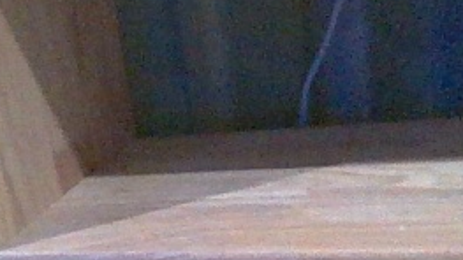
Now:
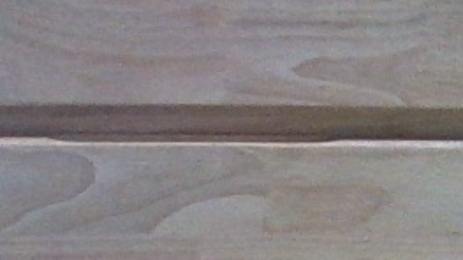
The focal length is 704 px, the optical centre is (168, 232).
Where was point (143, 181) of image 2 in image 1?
out of view
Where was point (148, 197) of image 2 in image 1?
out of view
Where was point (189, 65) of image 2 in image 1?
out of view
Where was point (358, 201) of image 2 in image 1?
out of view
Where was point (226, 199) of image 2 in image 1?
out of view
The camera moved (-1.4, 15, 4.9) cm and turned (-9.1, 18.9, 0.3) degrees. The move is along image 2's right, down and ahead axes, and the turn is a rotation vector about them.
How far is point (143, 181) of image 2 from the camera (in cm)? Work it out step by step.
Match in image 1: out of view, so can't triangulate
Estimated depth: about 47.1 cm
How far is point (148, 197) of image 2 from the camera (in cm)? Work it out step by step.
Match in image 1: out of view, so can't triangulate
Estimated depth: about 47.7 cm
